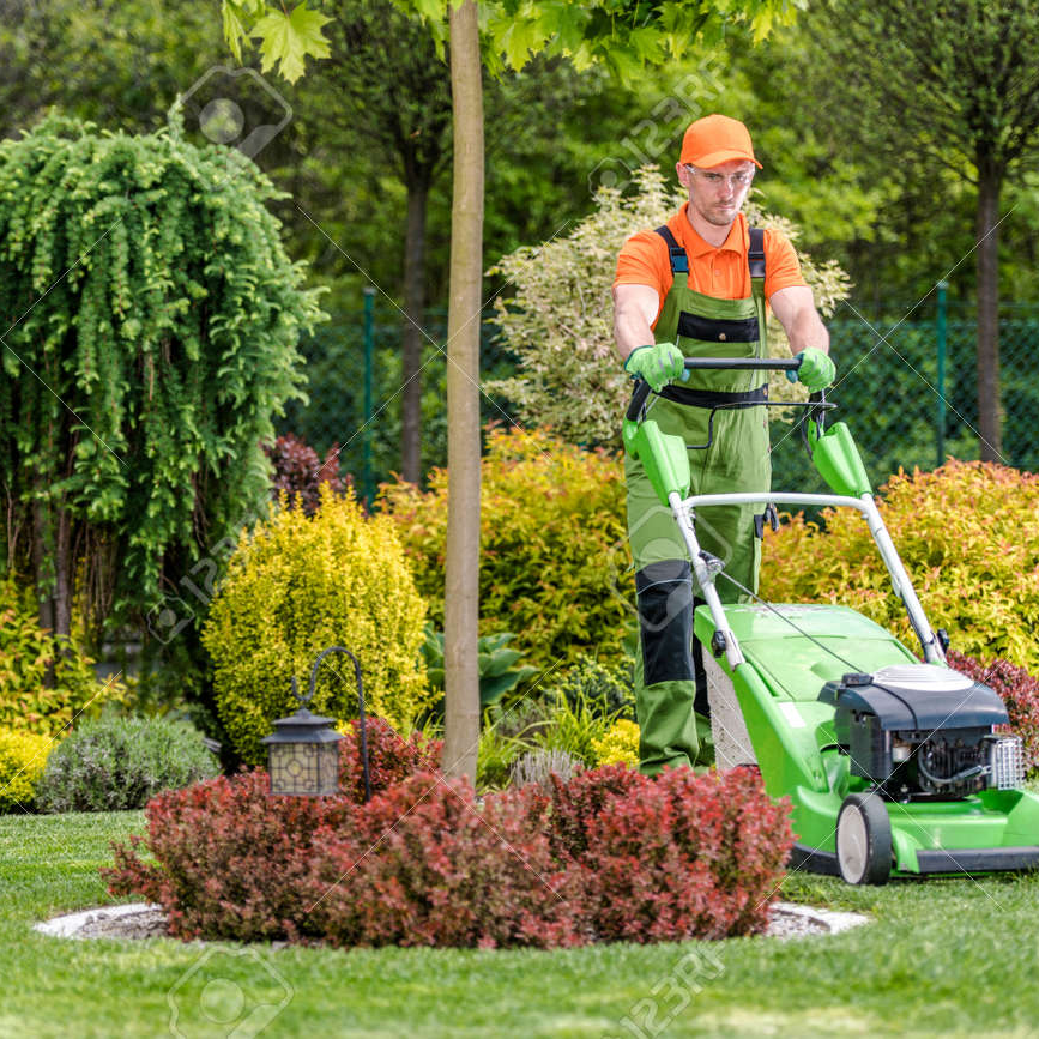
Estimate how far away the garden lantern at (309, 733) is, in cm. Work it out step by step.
Edges: (323, 650), (322, 796)
Real span ≈ 36.6 cm
Span in the image = sqrt((323 - 322)^2 + (796 - 650)^2) = 146 px
Focal length ≈ 3220 px
Depth = focal length * real span / span in the image = 3220 * 36.6 / 146 = 807.2 cm
